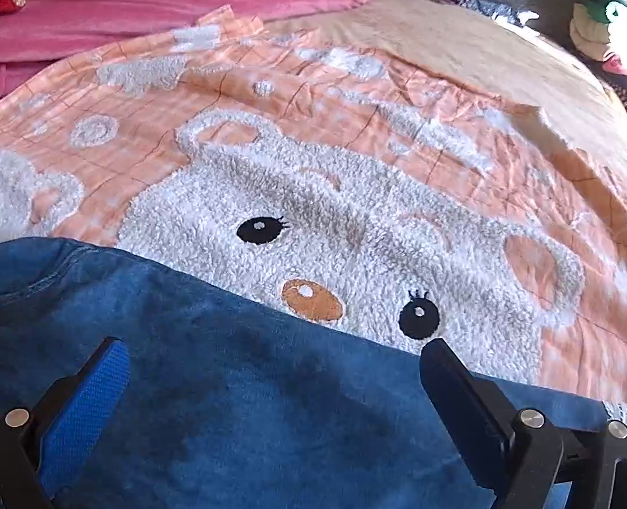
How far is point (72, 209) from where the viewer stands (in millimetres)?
221

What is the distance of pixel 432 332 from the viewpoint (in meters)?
0.198

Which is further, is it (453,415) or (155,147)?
(155,147)

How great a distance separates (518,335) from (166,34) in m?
0.576

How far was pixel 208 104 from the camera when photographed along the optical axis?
0.330 m

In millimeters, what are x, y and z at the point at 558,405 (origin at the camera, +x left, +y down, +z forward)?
(-149, 90, 163)

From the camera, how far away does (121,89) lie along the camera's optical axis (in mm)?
363

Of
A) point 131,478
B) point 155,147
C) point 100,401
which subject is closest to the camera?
point 100,401

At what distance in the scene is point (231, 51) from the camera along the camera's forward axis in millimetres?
408

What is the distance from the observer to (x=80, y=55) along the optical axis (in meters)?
0.391

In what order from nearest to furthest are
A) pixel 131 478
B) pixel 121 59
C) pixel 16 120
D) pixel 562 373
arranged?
1. pixel 131 478
2. pixel 562 373
3. pixel 16 120
4. pixel 121 59

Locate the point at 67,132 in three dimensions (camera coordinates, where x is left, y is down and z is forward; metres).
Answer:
(0.264, -0.133, 0.305)

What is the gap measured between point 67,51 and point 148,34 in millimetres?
136

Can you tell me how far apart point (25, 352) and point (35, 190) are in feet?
0.535

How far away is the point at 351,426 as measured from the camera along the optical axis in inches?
5.82

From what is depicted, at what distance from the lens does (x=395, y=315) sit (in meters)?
0.202

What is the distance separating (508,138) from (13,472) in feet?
1.592

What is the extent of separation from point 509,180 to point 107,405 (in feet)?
1.193

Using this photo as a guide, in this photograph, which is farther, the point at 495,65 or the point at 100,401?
the point at 495,65

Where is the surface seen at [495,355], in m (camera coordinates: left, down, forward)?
(-0.111, 0.061, 0.191)

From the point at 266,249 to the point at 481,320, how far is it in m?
0.143

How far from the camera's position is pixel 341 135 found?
0.315 m
